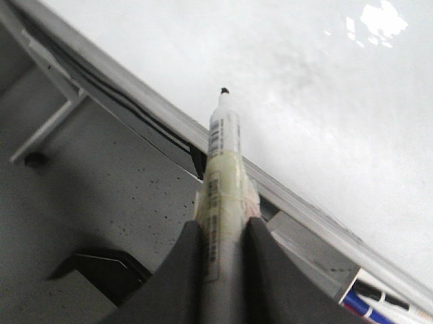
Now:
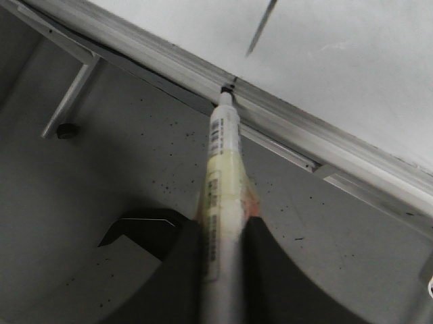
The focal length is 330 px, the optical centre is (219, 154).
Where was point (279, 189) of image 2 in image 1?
hidden
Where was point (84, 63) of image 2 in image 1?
[69, 99]
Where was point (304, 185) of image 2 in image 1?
hidden
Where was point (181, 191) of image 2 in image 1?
[137, 234]
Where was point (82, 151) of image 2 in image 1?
[45, 181]
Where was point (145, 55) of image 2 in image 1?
[172, 122]
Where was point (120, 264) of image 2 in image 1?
[69, 296]
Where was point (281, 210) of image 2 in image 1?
hidden
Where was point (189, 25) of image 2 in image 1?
[207, 112]
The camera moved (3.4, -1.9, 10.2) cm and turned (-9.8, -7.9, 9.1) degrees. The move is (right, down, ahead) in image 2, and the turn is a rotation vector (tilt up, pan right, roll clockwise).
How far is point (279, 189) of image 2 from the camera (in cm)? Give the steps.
Same point in image 1: hidden, so can't triangulate
Depth by eye ≈ 98.5 cm
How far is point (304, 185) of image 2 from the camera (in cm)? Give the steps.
Same point in image 1: hidden, so can't triangulate
Depth by eye ≈ 97.3 cm
